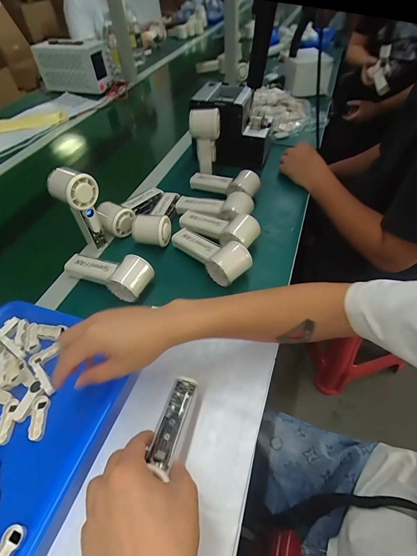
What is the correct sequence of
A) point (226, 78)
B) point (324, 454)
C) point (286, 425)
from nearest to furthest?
1. point (324, 454)
2. point (286, 425)
3. point (226, 78)

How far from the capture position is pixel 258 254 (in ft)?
1.75

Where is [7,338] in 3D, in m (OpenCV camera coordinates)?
(-0.290, 0.087, 0.427)

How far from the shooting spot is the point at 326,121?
94.8 cm

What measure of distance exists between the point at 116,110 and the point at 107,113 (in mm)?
62

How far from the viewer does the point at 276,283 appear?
1.688 feet

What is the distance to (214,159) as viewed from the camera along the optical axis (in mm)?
679

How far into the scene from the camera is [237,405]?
367mm

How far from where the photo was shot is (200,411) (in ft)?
1.20

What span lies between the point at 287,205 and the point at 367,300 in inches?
14.73

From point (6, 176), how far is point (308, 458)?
3.016 feet

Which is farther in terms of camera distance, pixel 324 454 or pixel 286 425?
pixel 286 425

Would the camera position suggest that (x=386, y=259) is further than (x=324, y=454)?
Yes

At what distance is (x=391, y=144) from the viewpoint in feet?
2.13

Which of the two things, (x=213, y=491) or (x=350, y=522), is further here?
(x=350, y=522)

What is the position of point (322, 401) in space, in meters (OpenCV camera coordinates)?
(0.419, 0.453, 1.085)

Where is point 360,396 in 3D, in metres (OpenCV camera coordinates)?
(0.535, 0.417, 1.041)

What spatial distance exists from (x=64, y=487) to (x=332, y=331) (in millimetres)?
347

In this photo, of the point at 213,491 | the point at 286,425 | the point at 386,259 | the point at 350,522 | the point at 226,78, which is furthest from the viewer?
the point at 226,78

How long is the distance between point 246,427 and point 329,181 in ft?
1.56

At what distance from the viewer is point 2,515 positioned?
300 mm

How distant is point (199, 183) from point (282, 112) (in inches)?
18.01

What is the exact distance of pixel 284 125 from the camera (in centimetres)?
88.2
